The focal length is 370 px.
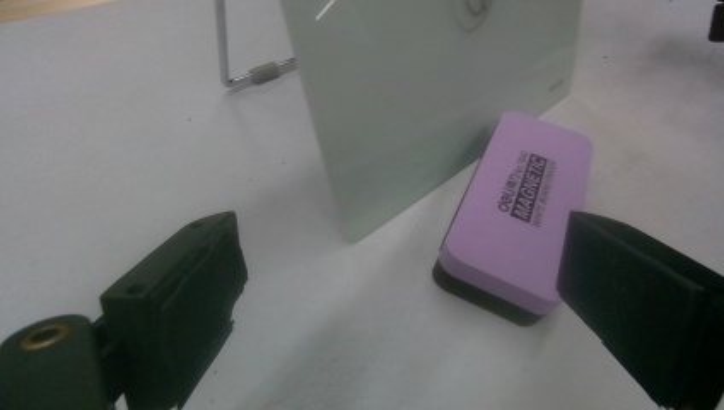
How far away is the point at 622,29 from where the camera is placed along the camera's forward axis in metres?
0.353

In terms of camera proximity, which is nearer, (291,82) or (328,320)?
(328,320)

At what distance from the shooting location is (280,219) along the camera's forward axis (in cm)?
18.6

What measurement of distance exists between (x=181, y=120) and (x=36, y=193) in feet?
0.269

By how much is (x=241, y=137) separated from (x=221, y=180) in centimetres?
3.5

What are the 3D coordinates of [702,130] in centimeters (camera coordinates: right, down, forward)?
(23.9, -5.2, 25.8)

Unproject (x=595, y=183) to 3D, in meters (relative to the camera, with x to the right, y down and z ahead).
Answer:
(0.137, -0.013, 0.218)

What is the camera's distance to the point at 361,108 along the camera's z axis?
0.152 metres

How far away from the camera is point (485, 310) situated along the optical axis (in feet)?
0.536

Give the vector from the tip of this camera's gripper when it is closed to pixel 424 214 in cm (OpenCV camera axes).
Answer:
(2.3, -0.3, 8.1)

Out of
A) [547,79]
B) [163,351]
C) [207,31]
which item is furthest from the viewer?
[207,31]

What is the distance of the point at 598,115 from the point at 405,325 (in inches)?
8.50

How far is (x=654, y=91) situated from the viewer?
287mm

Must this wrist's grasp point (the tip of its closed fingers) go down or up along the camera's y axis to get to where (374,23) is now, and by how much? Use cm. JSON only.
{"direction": "up", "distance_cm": 7.7}

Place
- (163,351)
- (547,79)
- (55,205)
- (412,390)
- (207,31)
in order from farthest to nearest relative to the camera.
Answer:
(207,31) > (547,79) > (55,205) > (412,390) > (163,351)

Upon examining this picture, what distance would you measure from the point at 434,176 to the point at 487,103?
2.10 inches

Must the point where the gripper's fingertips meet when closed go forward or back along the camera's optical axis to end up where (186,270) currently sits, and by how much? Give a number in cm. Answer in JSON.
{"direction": "back", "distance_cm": 4.4}

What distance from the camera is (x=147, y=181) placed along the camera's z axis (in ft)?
0.643

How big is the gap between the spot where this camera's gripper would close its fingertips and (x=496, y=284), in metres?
0.059

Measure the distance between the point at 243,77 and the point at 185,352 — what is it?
219mm

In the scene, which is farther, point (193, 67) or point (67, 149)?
point (193, 67)

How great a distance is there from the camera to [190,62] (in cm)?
26.5

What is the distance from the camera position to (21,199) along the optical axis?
0.183 meters

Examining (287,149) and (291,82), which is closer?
(287,149)

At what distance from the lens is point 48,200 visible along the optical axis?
18.4cm

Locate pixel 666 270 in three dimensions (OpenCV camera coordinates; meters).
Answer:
(0.053, 0.011, 0.064)

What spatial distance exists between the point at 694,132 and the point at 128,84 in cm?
38.8
